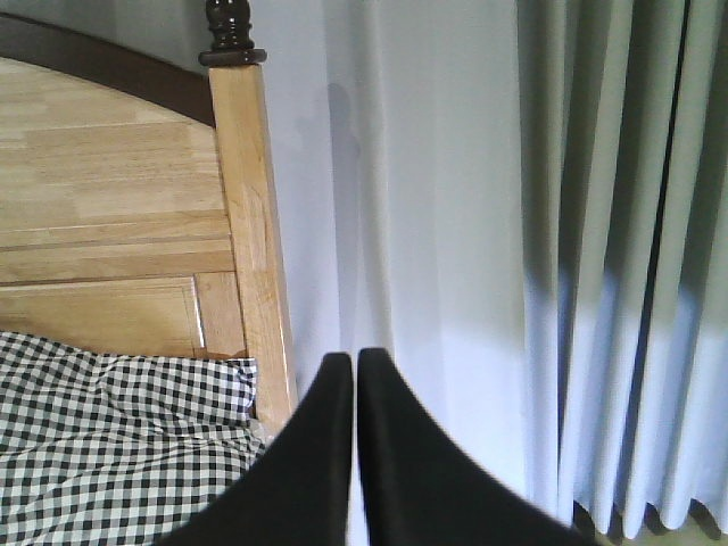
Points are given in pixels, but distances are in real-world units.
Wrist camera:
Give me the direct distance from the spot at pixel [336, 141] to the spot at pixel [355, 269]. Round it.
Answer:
0.22 m.
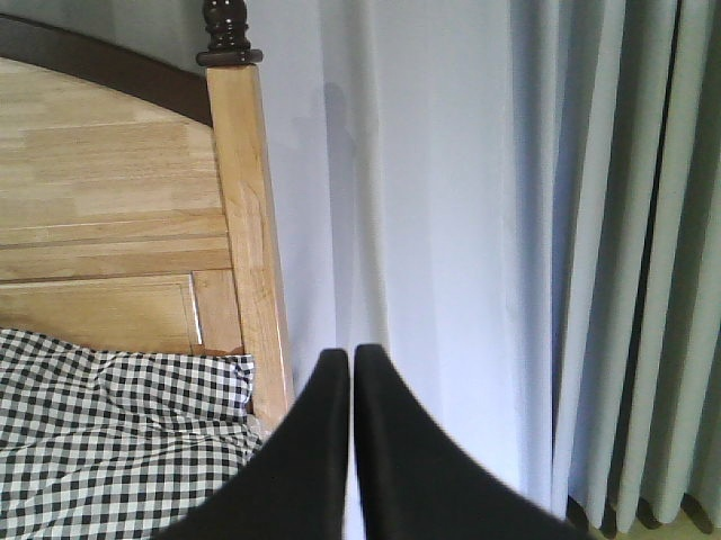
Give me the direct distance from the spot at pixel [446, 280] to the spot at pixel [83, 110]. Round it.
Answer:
0.62 m.
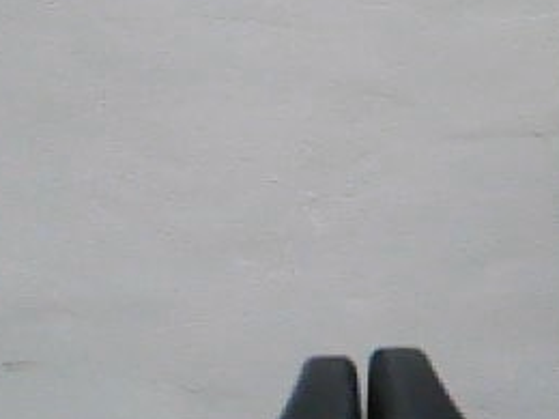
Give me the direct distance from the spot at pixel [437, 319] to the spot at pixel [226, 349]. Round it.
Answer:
0.17 m.
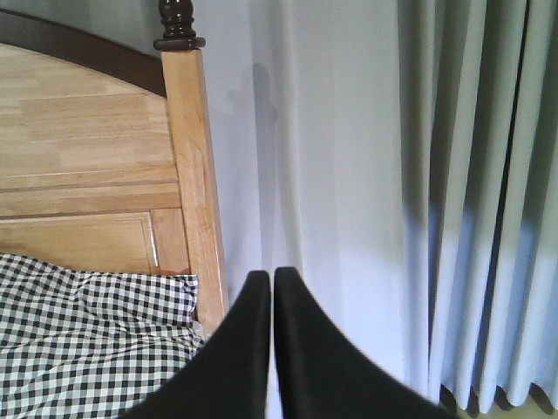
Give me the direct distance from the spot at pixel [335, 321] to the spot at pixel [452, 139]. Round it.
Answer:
0.49 m.
